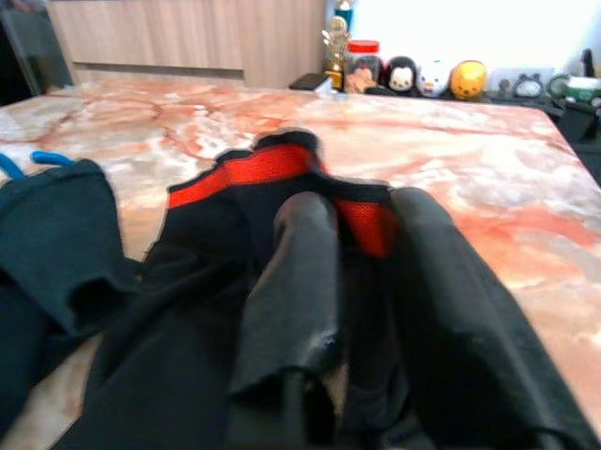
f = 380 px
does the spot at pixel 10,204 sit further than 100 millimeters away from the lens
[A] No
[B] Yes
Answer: B
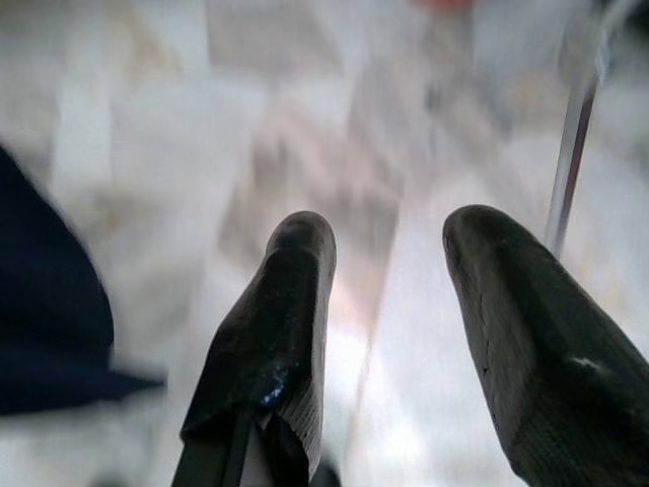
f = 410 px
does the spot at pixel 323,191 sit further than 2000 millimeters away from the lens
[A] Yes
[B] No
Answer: B
